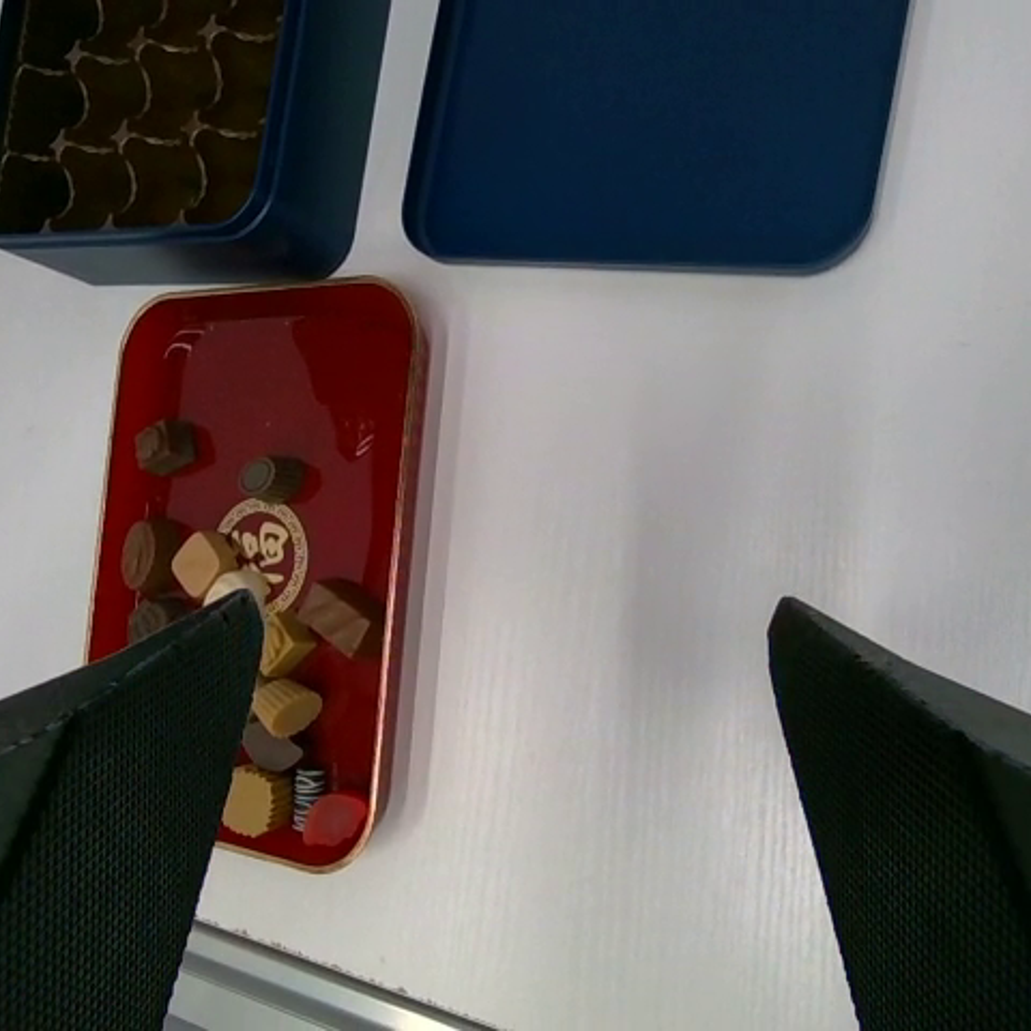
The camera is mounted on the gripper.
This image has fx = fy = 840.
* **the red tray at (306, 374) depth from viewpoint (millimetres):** 372
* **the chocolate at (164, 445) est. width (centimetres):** 2.7
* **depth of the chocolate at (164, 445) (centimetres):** 38.4
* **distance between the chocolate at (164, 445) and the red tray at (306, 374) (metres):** 0.076
